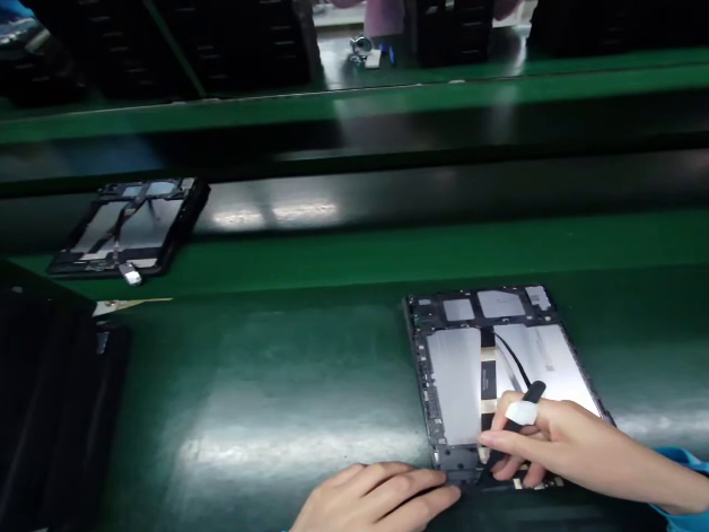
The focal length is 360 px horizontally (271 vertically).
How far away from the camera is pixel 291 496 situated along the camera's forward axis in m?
0.28

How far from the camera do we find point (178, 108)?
0.91m

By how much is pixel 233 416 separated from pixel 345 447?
4.68 inches

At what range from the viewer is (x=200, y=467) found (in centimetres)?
30.7

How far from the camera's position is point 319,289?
1.461 ft

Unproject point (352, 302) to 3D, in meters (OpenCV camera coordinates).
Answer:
(-0.001, 0.057, 0.421)

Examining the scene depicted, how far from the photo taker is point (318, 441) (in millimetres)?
307

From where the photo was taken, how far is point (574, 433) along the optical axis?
20.4cm

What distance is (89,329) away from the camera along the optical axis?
0.41 metres

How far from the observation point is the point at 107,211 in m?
0.62

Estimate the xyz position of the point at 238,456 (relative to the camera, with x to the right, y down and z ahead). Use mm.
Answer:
(-106, 229, 308)

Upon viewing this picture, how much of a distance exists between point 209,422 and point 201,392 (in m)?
0.04

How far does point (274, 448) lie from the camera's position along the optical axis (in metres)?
0.31

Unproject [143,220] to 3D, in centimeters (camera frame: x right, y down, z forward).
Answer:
(-31.5, -8.6, 60.7)

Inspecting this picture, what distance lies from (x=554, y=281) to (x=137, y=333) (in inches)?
19.30
